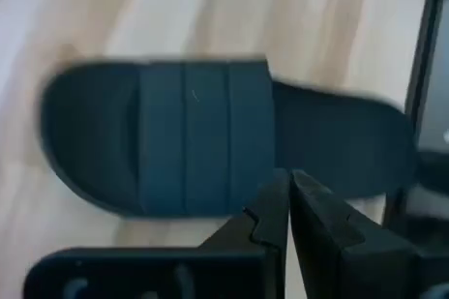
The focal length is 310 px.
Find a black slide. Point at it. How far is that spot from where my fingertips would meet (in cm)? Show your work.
Where the fingertips would meet: pixel (289, 182), depth ≈ 11.0 cm
Black slide: pixel (170, 134), depth ≈ 15.7 cm
Forward = object depth − fingertip depth = 15.7 − 11.0 = 4.7 cm
Right of the fingertips ≈ -5.5 cm
Down from the fingertips ≈ -1.5 cm
Distance = √(forward² + right² + down²) = √(4.7² + (-5.5)² + (-1.5)²) = 7.4 cm
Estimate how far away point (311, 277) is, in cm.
7.8
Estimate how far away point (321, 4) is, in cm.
25.7
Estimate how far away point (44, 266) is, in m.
0.04
